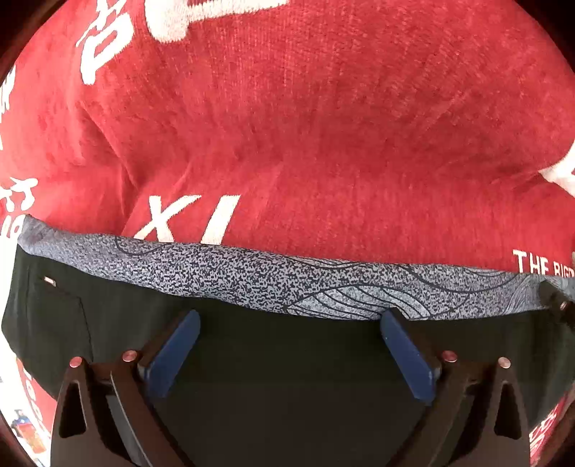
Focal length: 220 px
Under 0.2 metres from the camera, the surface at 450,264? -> yep
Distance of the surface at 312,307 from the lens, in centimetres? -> roughly 10.7 centimetres
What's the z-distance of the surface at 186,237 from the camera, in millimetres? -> roughly 130 millimetres
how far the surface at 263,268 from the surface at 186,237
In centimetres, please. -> roughly 5.8 centimetres
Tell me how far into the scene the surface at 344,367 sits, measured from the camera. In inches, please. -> roughly 3.8 inches
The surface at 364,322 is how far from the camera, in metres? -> roughly 0.105 metres
